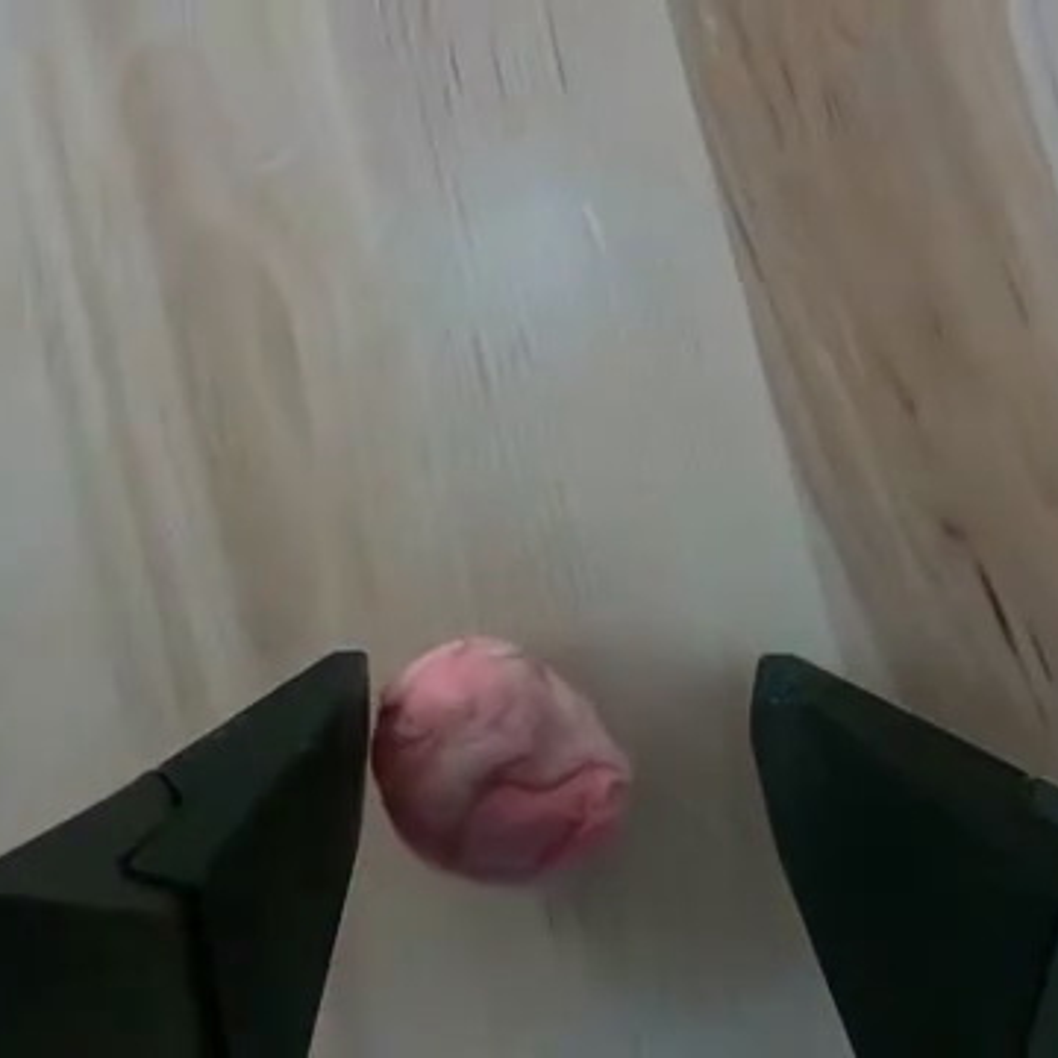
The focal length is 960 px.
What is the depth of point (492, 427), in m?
0.114
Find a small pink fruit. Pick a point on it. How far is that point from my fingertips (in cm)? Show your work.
Where the fingertips would meet: pixel (584, 704), depth ≈ 11.0 cm
Small pink fruit: pixel (501, 762), depth ≈ 9.5 cm
Forward = object depth - fingertip depth = 9.5 - 11.0 = -1.5 cm
Right of the fingertips ≈ -1.0 cm
Down from the fingertips ≈ 0.3 cm
Total distance = sqrt(forward^2 + right^2 + down^2) = sqrt((-1.5)^2 + (-1.0)^2 + 0.3^2) = 1.8 cm
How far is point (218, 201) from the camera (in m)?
0.116
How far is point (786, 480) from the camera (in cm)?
11.3
